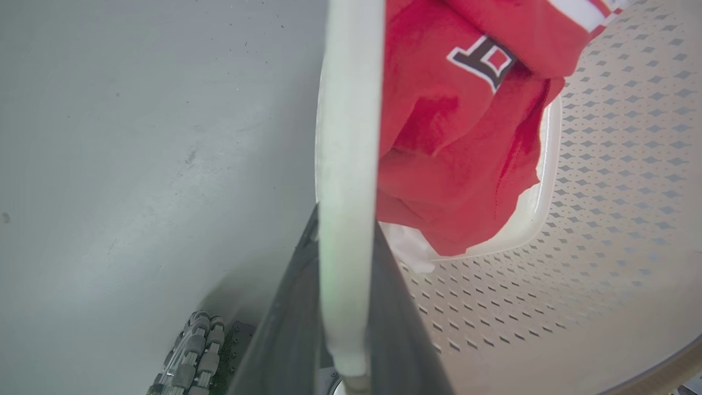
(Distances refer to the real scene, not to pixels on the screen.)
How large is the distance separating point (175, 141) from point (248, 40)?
0.174 m

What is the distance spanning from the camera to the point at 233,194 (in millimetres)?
396

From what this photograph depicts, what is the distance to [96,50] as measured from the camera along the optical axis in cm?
33.2

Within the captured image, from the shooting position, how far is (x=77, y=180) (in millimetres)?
341

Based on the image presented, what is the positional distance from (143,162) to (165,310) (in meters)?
0.226

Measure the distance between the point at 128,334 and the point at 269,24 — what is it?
1.656ft

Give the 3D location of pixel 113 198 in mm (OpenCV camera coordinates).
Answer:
(-322, 11, 354)

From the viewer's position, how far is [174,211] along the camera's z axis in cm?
37.7

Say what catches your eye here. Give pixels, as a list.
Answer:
- white loop handle (348,125)

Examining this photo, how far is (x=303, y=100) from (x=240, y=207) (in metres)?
0.186

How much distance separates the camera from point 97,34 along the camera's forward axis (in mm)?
331

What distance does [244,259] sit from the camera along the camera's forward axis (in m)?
0.421

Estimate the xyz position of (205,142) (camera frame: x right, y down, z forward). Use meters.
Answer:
(-0.202, -0.067, 0.373)

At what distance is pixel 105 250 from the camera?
362mm

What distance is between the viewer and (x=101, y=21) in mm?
331
